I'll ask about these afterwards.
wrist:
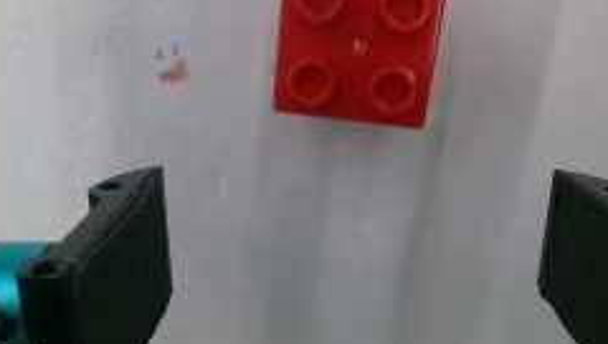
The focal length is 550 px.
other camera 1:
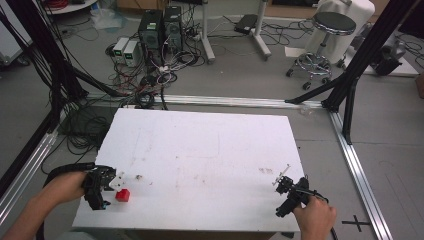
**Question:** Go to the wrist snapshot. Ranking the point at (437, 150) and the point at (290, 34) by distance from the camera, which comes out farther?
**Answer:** the point at (437, 150)

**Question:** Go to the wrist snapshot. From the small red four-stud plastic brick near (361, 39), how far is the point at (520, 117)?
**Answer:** ~60 mm

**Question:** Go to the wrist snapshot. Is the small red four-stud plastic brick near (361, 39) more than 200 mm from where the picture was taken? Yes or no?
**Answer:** no

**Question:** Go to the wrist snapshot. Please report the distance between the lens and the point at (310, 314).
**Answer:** ~169 mm

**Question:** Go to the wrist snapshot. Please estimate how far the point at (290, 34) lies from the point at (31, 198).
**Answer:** ~108 mm

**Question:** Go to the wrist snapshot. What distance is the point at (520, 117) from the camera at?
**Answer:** ~145 mm

